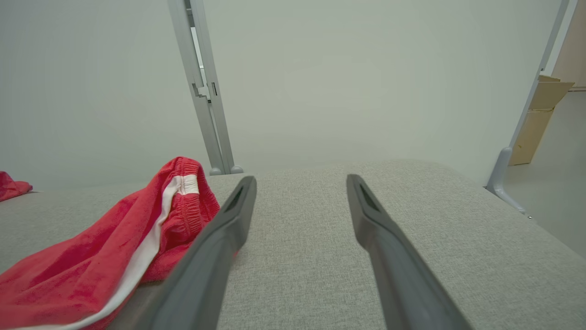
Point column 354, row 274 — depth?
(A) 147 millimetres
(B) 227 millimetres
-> B
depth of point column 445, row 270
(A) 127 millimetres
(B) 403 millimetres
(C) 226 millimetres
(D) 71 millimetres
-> C
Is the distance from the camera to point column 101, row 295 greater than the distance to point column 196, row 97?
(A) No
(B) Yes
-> A
